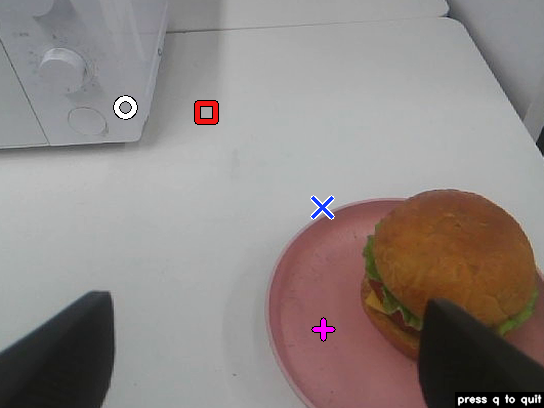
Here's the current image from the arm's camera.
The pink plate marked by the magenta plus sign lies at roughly fourteen inches from the camera.
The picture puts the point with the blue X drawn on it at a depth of eighteen inches.
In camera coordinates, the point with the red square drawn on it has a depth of twenty-two inches.
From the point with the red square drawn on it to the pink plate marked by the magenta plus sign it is twelve inches.
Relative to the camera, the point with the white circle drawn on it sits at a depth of nineteen inches.
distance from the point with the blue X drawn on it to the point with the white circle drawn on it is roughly eight inches
